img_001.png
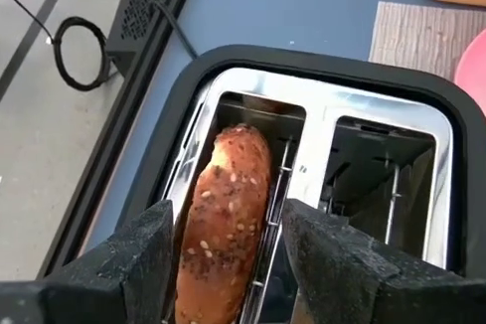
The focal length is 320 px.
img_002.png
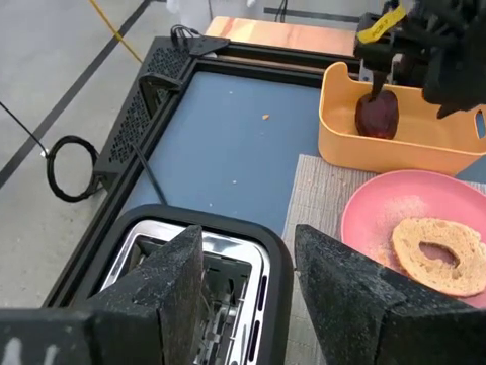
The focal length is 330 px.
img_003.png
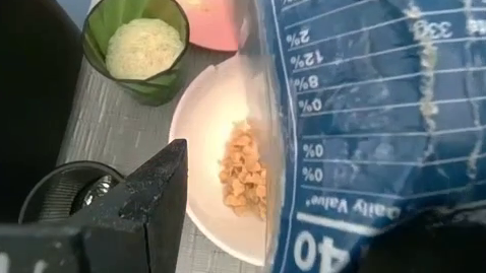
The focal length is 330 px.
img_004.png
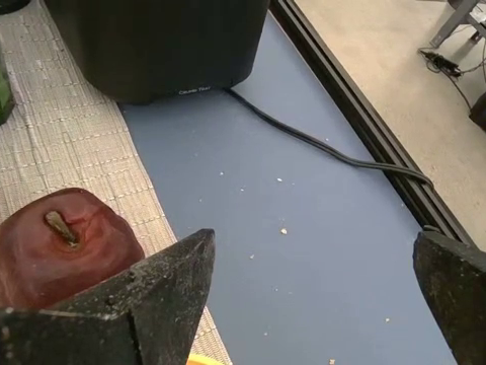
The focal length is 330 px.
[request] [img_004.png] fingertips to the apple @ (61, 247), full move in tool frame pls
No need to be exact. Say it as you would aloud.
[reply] left by one hundred nine millimetres, then down by twenty-two millimetres, then forward by thirty millimetres
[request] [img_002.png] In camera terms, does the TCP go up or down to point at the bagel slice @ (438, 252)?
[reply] down
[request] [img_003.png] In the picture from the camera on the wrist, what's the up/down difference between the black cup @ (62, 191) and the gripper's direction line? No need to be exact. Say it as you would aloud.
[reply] down by one hundred eight millimetres
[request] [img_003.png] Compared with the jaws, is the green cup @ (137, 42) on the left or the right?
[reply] left
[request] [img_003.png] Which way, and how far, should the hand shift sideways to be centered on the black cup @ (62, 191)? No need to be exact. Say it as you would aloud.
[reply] left by one hundred twenty-eight millimetres
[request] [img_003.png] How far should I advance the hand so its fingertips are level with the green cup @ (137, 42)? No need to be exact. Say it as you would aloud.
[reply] two hundred six millimetres
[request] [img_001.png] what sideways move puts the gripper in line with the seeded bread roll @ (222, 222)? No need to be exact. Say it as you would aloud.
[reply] left by five millimetres
